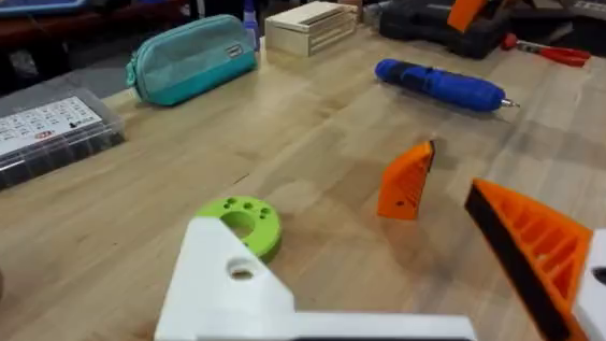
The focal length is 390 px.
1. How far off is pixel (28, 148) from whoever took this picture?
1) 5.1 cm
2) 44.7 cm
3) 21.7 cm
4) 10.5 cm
2
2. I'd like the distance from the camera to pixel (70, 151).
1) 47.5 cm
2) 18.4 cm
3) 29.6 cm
1
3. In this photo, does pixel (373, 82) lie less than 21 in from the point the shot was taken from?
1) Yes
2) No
2
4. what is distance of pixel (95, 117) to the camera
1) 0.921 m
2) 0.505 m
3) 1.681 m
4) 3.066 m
2
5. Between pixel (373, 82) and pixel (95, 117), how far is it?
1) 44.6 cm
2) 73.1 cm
1
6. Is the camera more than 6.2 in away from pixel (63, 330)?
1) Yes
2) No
1
